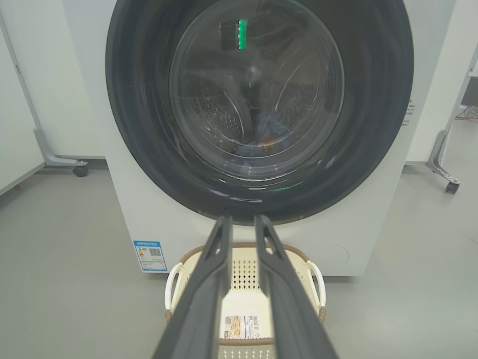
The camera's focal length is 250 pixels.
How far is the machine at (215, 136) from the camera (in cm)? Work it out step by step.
True size ≈ 59.2 cm
Endpoints: (99, 136), (412, 136)
Apparent size = 412 - 99 = 313 px
Depth = focal length × true size / apparent size = 250 × 59.2 / 313 = 47.3 cm
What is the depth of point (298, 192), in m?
0.483
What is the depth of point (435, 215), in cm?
93.7
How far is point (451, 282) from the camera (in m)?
0.667
